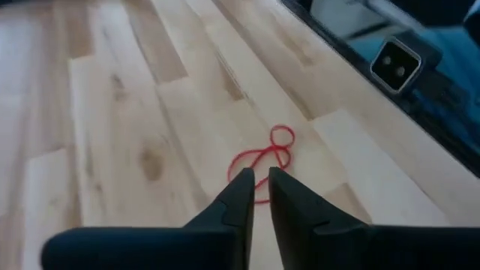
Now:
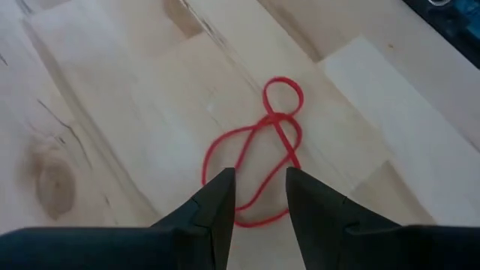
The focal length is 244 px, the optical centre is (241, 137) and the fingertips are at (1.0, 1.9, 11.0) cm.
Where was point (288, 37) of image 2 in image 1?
[293, 104]
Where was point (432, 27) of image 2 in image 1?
[398, 106]
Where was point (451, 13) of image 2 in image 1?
[409, 99]
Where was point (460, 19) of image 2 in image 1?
[415, 102]
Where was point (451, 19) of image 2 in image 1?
[409, 102]
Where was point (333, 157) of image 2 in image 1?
[309, 175]
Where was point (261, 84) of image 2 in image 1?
[270, 128]
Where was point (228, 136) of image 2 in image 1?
[246, 154]
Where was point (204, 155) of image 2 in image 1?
[231, 162]
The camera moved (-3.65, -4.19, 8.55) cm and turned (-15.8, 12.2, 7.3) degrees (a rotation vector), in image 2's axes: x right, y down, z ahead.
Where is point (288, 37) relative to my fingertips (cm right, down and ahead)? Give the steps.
Match in image 1: (293, 104)
Lens distortion: small
With the camera's turn undone = (293, 104) rotated by (15.8, -12.2, -7.3) degrees = (233, 29)
Parallax in x = 233 - 288 = -55 px
Pixels from centre = 233 - 241 = -8 px
Depth = (focal length × move right - pixels from centre × move ahead) / parallax = (244 × (-3.65) - (-8) × 8.55) / (-55) = (-890.6 - (-68.4)) / (-55) = -822.2 / (-55) = 14.9 cm
Right of the camera = (x - centre x) × depth / focal length = (288 - 241) × 14.9 / 244 = 2.9 cm
Down from the camera = (y - centre y) × depth / focal length = (37 - 137) × 14.9 / 244 = -6.1 cm
Offset = (right, down, depth) - fingertips = (2.9, -6.1, 14.9) - (1.0, 1.9, 11.0) = (1.9, -8.0, 3.9) cm
Is that point where the fingertips would close? no
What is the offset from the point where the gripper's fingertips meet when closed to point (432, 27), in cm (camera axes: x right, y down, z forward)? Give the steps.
Match in image 1: (398, 106)
Lens distortion: small
With the camera's turn undone = (398, 106) rotated by (15.8, -12.2, -7.3) degrees = (333, 24)
Parallax in x = 333 - 432 = -99 px
Pixels from centre = 333 - 241 = 92 px
Depth = (focal length × move right - pixels from centre × move ahead) / parallax = (244 × (-3.65) - 92 × 8.55) / (-99) = (-890.6 - 786.6) / (-99) = -1677.2 / (-99) = 16.9 cm
Right of the camera ≈ 13.4 cm
Down from the camera ≈ -7.8 cm
Offset = (right, down, depth) - fingertips = (13.4, -7.8, 16.9) - (1.0, 1.9, 11.0) = (12.4, -9.7, 5.9) cm
Is that point where the fingertips would close? no
